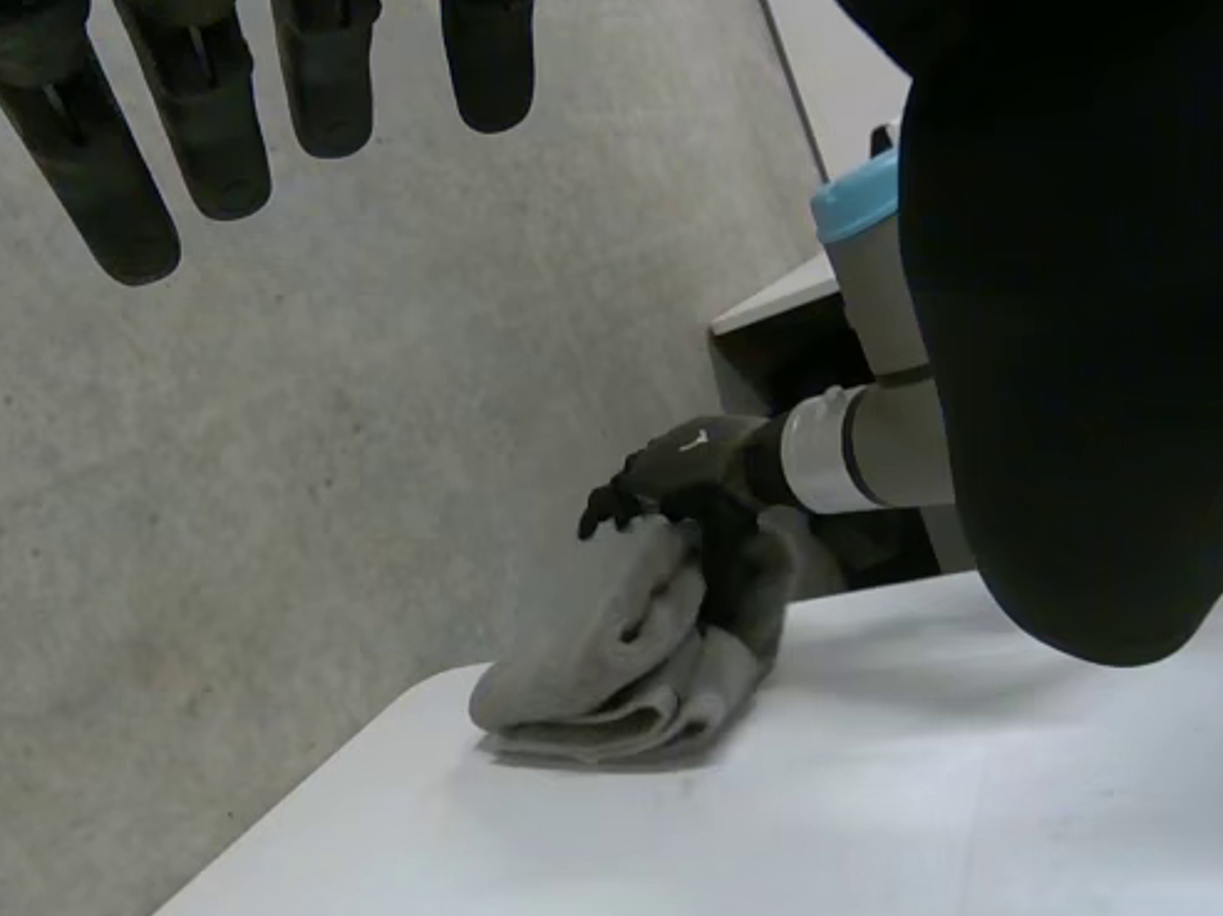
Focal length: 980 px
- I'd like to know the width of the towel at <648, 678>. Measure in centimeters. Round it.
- Roughly 10 cm
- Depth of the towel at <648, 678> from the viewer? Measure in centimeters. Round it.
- Roughly 57 cm
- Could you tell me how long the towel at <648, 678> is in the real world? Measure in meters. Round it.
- Roughly 0.21 m
